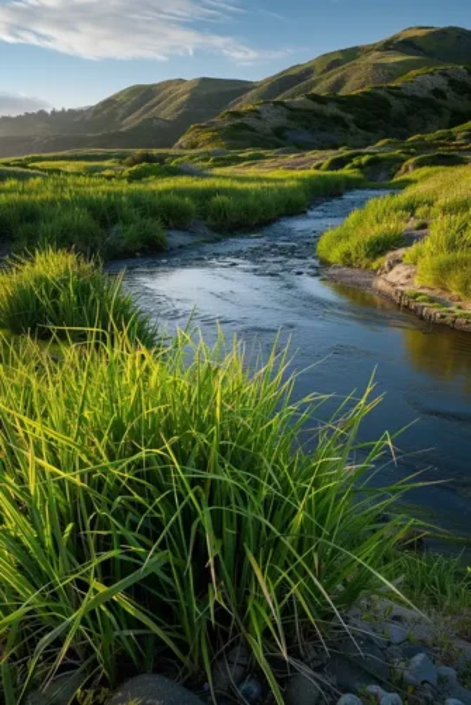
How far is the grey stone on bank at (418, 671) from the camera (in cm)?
242.0
